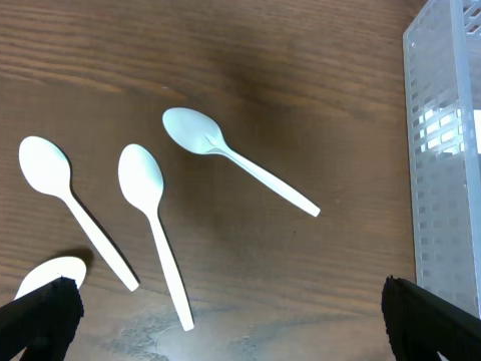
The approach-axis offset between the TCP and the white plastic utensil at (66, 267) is 13.8 centimetres.
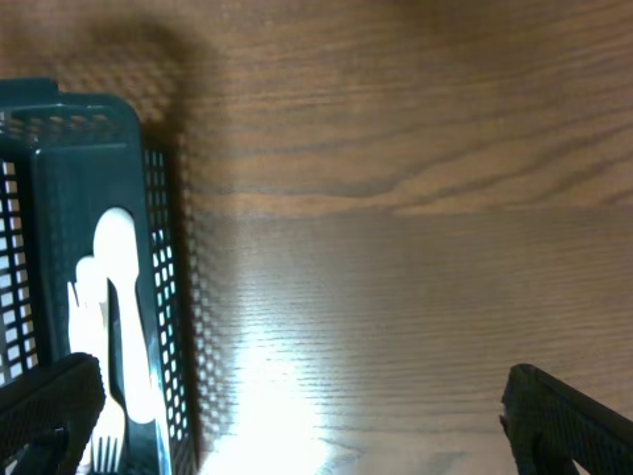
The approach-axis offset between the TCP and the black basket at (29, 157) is 22.0 centimetres.
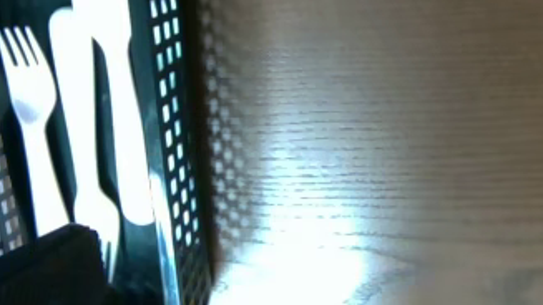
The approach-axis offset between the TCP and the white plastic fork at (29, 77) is 19.3 centimetres.
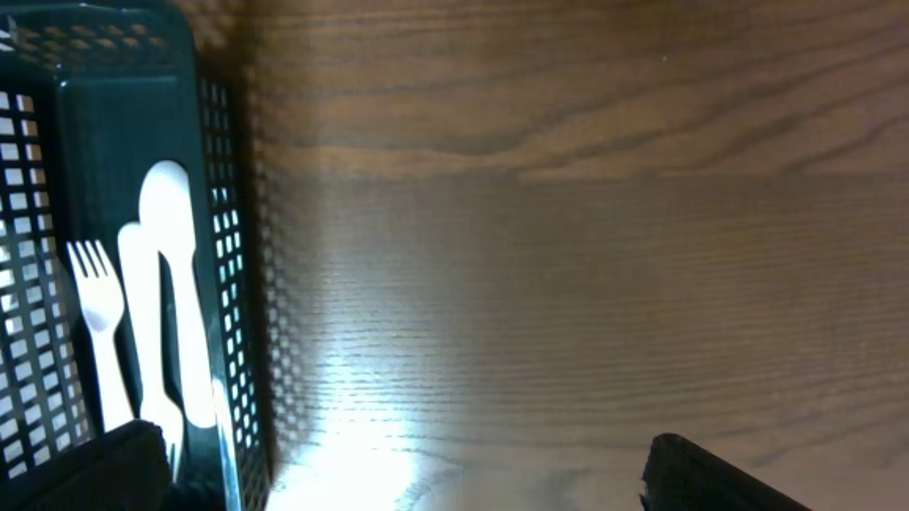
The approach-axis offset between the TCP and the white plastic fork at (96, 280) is 19.3 centimetres.
